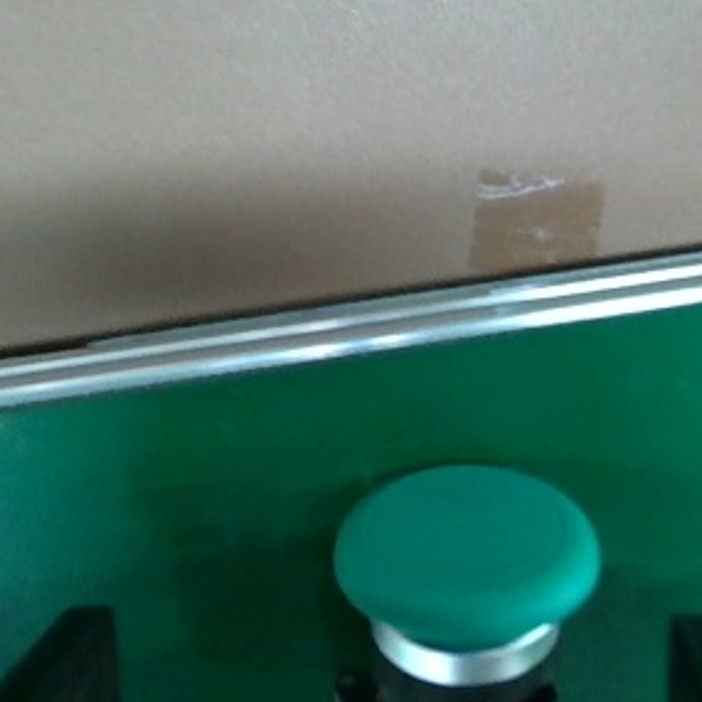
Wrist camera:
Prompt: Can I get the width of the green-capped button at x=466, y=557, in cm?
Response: 3.9

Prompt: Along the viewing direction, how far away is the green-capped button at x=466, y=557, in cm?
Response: 14.6

